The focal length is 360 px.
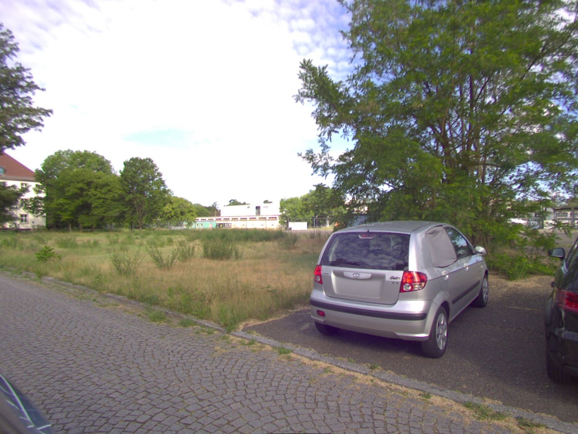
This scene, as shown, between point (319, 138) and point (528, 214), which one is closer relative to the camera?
point (319, 138)

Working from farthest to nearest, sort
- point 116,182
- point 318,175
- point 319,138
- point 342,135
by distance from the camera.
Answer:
point 116,182 → point 319,138 → point 318,175 → point 342,135

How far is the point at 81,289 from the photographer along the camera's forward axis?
879 centimetres

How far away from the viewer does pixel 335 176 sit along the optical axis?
37.3 ft

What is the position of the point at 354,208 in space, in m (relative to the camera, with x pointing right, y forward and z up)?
(1.66, 9.02, 0.22)

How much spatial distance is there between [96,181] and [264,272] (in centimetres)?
6091

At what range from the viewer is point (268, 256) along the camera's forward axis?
14759 millimetres

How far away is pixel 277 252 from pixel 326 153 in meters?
5.48

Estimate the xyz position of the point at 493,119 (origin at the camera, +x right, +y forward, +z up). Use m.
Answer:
(4.19, 7.22, 1.93)

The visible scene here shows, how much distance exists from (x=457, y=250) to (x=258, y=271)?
660 centimetres

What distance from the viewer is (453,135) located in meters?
10.1

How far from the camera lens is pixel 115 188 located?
52156 millimetres

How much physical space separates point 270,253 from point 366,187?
730 cm

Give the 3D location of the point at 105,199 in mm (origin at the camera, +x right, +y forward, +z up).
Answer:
(-30527, 61217, 2875)

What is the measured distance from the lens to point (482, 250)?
543cm

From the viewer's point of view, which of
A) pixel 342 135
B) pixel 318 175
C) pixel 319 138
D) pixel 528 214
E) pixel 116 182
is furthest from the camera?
pixel 116 182

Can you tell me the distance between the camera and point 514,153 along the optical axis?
7410mm

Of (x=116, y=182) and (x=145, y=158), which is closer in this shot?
(x=145, y=158)

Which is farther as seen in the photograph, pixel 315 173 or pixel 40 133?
pixel 40 133

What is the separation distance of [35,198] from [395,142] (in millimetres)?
88510

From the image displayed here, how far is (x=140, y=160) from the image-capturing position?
55209 mm

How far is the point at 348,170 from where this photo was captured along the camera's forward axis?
11526mm

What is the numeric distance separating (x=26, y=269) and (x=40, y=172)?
8034 centimetres
